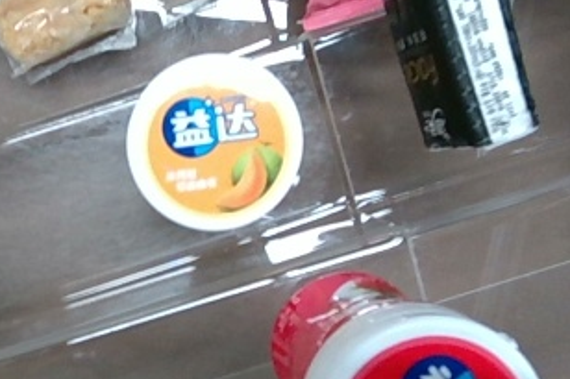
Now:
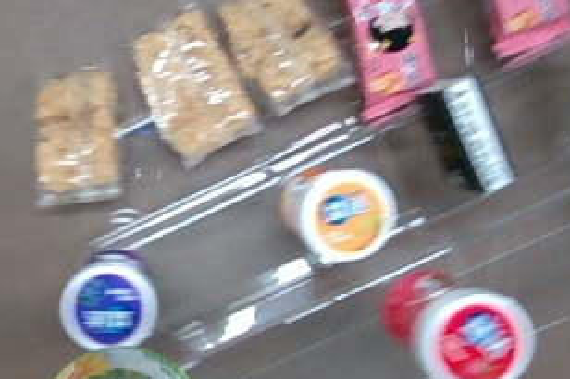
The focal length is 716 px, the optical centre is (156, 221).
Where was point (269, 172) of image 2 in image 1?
hidden
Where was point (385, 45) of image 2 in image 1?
out of view
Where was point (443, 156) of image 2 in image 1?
[417, 81]
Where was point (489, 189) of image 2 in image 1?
[492, 140]
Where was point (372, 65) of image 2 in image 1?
out of view
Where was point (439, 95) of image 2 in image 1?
out of view
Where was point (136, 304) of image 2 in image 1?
out of view
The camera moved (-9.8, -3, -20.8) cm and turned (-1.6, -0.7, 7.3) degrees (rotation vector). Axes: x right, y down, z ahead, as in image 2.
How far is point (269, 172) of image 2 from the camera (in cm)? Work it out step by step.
Match in image 1: hidden, so can't triangulate
Estimated depth ≈ 59.4 cm
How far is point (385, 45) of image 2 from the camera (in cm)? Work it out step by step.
Match in image 1: out of view, so can't triangulate
Estimated depth ≈ 51.7 cm
